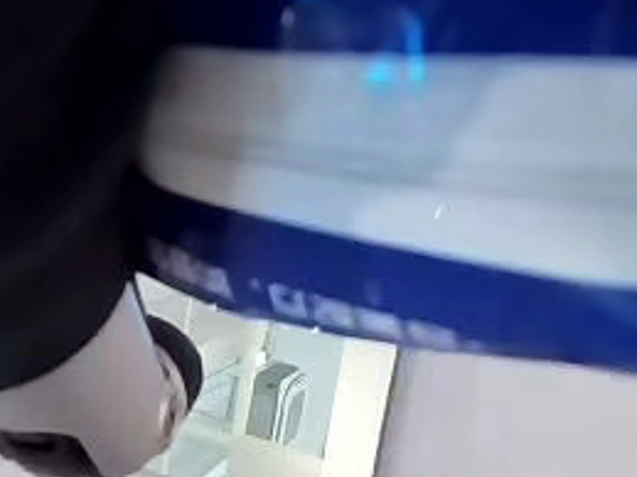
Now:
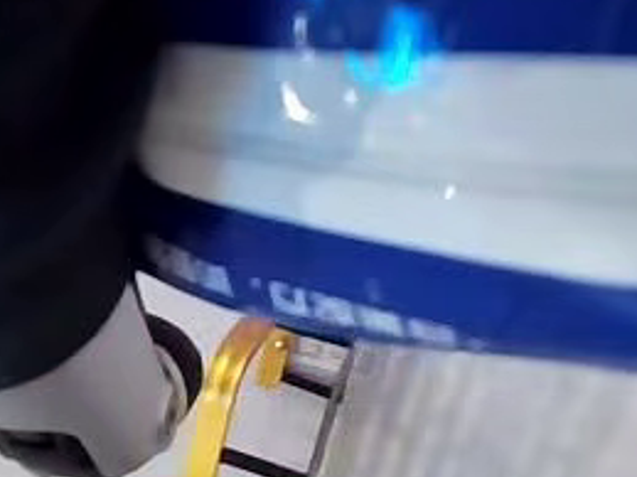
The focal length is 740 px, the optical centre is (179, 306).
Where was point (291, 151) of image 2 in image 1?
moved
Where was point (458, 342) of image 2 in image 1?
on the gripper
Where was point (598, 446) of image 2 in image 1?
out of view
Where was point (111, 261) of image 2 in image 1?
on the gripper
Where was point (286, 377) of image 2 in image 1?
out of view
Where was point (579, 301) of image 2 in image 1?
on the gripper
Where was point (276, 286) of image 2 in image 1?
on the gripper
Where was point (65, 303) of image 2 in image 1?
on the gripper
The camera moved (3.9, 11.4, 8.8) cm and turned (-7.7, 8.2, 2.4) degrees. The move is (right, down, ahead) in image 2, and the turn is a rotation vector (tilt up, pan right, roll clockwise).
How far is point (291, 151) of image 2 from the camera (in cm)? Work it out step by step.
In image 1: it moved, so can't triangulate
Depth by eye ≈ 6.5 cm
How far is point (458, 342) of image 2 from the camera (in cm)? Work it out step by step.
In image 1: it moves with the camera, so can't triangulate
Depth by eye ≈ 6.7 cm
